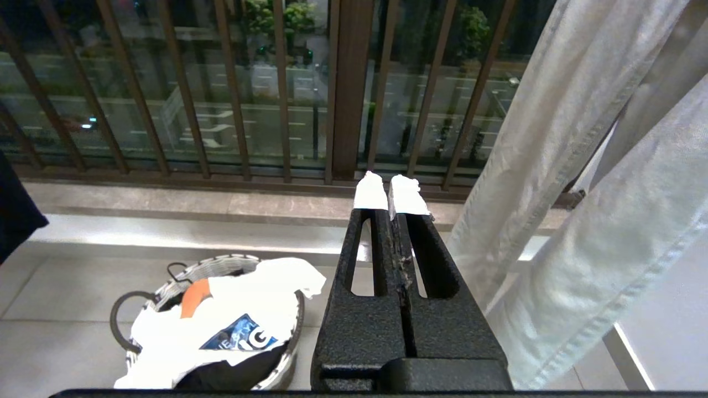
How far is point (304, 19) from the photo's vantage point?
2.787 ft

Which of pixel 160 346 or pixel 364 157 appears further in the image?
pixel 364 157

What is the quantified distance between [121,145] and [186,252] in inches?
16.23

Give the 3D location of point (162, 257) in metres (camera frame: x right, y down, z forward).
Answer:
(-0.682, 0.198, 1.271)

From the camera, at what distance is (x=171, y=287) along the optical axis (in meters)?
0.871

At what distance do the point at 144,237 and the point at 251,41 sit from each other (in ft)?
2.603

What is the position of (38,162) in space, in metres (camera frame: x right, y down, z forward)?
(-1.031, -0.126, 1.161)

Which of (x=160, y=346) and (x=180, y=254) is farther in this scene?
(x=180, y=254)

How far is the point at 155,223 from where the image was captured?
47.57 inches

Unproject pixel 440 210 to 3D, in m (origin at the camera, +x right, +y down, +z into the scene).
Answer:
(0.271, 0.030, 1.154)

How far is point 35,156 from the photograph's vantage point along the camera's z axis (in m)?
1.153

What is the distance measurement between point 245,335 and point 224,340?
1.76 inches

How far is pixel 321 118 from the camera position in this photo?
3.429ft

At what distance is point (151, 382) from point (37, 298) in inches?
30.13

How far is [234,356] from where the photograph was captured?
76.7cm

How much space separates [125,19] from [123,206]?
543mm

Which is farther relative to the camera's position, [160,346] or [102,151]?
[102,151]

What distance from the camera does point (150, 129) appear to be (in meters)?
1.063

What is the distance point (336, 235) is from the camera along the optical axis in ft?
4.011

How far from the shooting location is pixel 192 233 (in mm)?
1236
